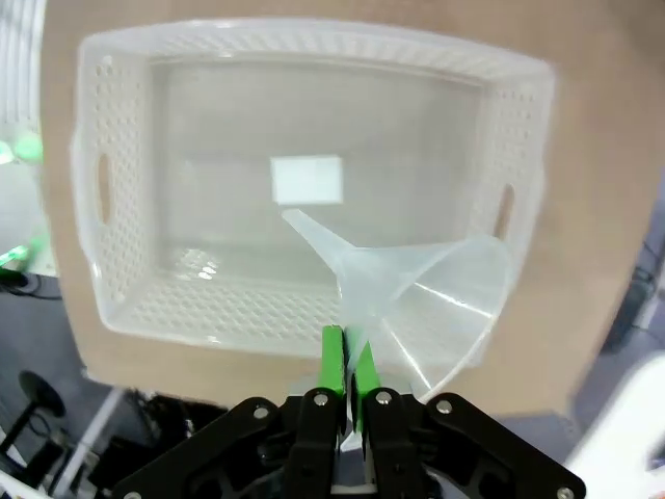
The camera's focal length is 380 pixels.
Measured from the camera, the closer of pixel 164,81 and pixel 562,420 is pixel 164,81.
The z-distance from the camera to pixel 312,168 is 27.8 cm.
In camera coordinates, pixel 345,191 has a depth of 28.6 cm.
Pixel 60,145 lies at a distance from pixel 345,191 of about 26.1 cm.
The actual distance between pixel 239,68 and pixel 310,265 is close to 16.6 cm.
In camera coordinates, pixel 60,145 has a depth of 26.6 cm.
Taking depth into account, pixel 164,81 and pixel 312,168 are 13.7 cm apart.
